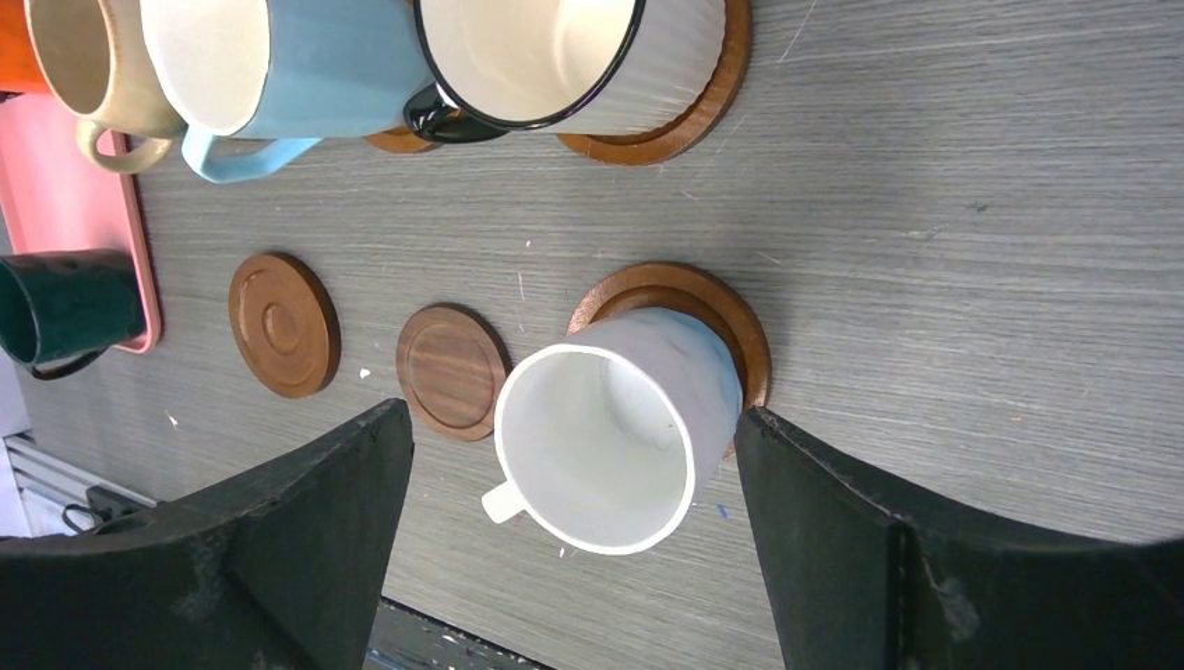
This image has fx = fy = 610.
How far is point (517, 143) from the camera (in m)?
0.33
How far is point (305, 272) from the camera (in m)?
0.42
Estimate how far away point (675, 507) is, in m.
0.23
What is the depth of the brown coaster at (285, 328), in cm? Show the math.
Actual span ≈ 10.7 cm
Edges: (261, 255), (308, 395)
Span in the image = sqrt((308 - 261)^2 + (395 - 255)^2) = 148 px
Distance from the camera = focal length * actual span / span in the image = 610 * 10.7 / 148 = 44.1 cm
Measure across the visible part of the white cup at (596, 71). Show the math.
Actual span ≈ 11.4 cm
Edges: (433, 71), (714, 71)
Span in the image = 714 - 433 = 281 px
